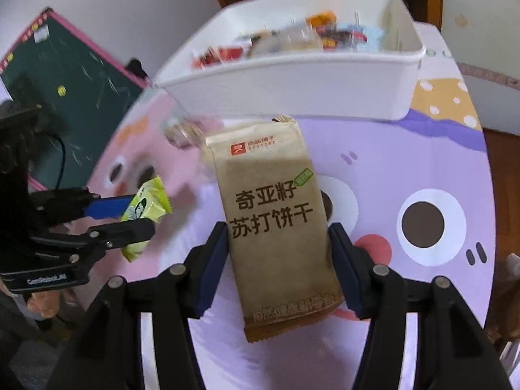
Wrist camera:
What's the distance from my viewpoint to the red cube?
I can't spot any red cube.
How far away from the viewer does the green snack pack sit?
The depth is 14.8 centimeters.
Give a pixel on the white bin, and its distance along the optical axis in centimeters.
(x=296, y=94), 20.9 centimeters
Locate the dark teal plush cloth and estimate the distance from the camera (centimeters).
I can't spot any dark teal plush cloth.
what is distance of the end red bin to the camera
I don't see any end red bin in this image.
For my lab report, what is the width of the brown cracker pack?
Just about 5.1 centimeters.
